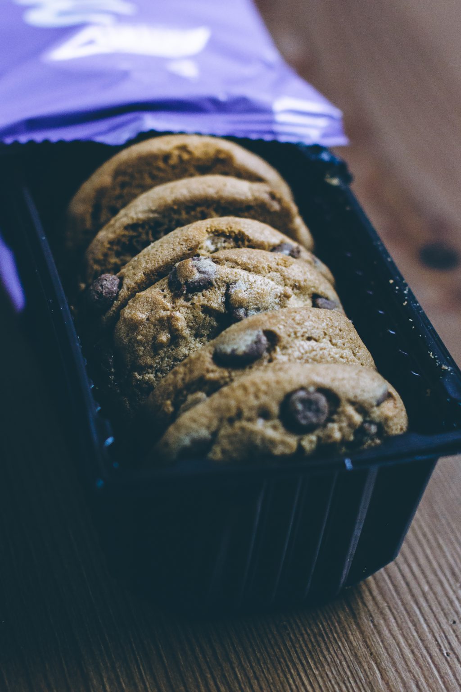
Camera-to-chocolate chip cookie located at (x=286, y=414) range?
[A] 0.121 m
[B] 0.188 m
B
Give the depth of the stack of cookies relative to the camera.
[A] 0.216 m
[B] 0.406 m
A
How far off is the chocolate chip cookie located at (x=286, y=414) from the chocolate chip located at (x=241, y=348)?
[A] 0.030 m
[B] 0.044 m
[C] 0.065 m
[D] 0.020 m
D
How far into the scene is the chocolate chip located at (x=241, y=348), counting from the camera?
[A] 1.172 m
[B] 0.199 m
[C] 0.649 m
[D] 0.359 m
B
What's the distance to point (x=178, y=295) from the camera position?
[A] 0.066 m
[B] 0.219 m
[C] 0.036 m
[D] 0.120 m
B
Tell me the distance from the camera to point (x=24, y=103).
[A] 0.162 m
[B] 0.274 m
B
